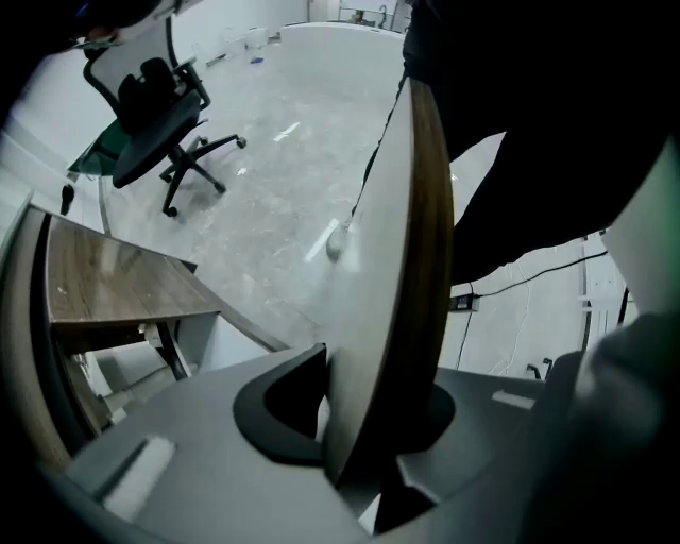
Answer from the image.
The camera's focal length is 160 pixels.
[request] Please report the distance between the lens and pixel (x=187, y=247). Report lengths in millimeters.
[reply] 777
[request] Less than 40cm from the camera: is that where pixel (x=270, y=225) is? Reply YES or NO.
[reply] NO
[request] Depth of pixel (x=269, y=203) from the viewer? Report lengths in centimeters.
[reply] 84.3
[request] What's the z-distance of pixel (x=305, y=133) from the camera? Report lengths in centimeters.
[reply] 96.1
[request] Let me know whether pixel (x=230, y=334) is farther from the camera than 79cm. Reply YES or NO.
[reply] NO
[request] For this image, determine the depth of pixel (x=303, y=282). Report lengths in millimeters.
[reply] 766
